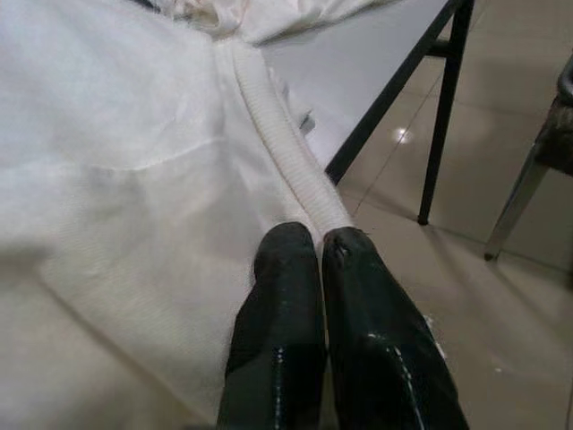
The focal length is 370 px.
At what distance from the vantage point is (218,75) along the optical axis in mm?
124

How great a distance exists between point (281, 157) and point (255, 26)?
147 millimetres

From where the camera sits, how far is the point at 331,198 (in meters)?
0.11

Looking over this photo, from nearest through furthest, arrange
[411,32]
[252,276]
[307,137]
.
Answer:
[252,276] < [307,137] < [411,32]

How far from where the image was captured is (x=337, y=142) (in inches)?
6.13

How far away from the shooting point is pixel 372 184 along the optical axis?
3.468ft

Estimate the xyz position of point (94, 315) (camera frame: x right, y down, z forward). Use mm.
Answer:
(-41, 21, 74)

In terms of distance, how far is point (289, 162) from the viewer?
0.12 m

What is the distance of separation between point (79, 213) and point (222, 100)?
6.2cm

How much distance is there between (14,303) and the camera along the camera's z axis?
7.5 cm

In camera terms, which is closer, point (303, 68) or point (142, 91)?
point (142, 91)

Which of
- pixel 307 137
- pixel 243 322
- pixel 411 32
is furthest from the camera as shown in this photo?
pixel 411 32

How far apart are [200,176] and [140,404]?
5.9 centimetres

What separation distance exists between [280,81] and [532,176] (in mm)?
713

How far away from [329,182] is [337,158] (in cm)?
3.4

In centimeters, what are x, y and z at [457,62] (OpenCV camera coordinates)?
(30.0, -27.0, 63.3)

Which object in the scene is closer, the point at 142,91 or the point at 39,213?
the point at 39,213

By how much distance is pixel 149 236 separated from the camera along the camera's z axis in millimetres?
86

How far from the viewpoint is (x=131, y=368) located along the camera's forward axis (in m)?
0.07

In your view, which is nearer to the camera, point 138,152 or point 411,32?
point 138,152

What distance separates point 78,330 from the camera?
7.6 cm

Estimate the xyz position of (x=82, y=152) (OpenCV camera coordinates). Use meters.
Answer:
(-0.053, -0.016, 0.091)
